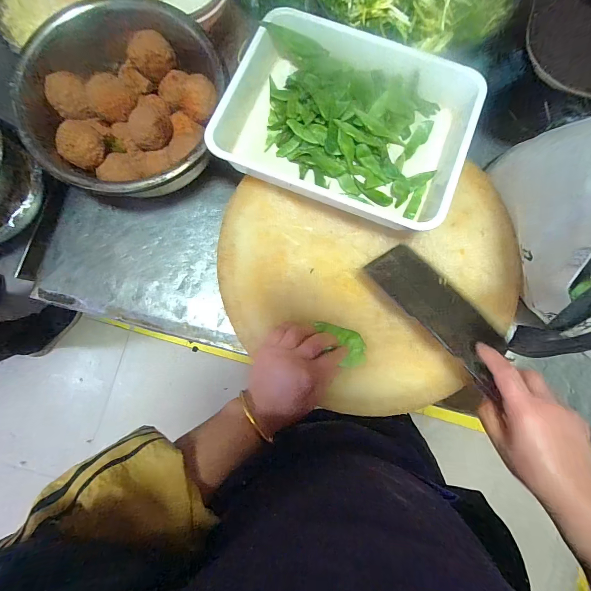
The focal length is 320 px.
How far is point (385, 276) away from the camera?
400mm

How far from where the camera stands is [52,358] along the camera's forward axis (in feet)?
3.859

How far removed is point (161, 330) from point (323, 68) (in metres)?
0.457

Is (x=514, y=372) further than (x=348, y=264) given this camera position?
No

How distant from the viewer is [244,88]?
17.18 inches

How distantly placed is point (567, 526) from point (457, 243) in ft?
1.067

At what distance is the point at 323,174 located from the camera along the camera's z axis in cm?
43.2

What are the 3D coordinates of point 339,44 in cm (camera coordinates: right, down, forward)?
(6.1, -35.2, 44.6)

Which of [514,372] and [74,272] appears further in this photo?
[74,272]

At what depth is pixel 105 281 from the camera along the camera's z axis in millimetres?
487

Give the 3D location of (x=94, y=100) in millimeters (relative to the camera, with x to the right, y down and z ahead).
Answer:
(-284, -276, 451)

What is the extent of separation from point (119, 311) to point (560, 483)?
55.9cm

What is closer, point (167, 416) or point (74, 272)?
point (74, 272)

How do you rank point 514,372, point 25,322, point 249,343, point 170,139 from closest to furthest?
point 514,372 < point 249,343 < point 170,139 < point 25,322

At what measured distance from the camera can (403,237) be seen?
1.493 ft

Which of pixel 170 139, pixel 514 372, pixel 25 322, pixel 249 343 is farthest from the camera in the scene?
pixel 25 322

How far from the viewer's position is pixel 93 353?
1227 millimetres

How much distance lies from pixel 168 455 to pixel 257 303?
20.7cm

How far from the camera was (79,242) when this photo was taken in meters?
0.491

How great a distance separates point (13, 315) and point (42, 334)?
112 mm

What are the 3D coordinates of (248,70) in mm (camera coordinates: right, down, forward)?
(-63, -303, 429)

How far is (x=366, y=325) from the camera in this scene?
43.4cm

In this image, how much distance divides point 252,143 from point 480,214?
0.334m
